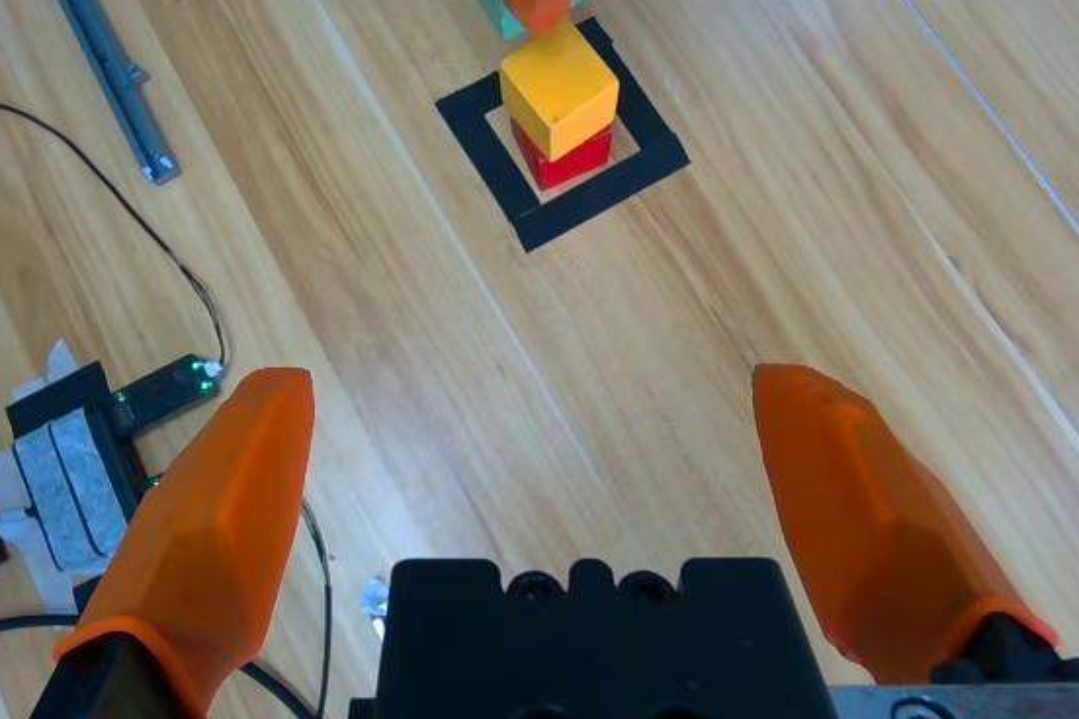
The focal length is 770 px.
The yellow cube: how wide? Roughly is fine. Tell me briefly.
Answer:
The real width of the yellow cube is roughly 49 mm.
